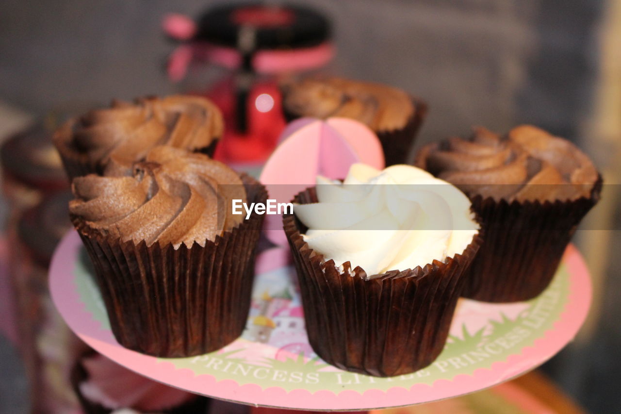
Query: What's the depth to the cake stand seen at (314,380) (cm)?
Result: 32.5 centimetres
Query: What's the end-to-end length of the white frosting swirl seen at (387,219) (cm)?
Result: 6.7 centimetres
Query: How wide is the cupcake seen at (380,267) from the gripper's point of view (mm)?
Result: 77 millimetres
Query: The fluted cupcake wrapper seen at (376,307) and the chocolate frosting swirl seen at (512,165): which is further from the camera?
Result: the chocolate frosting swirl
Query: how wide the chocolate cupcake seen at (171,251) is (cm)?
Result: 7.9 centimetres
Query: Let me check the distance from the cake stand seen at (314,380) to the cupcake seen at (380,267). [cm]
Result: 4.8 centimetres
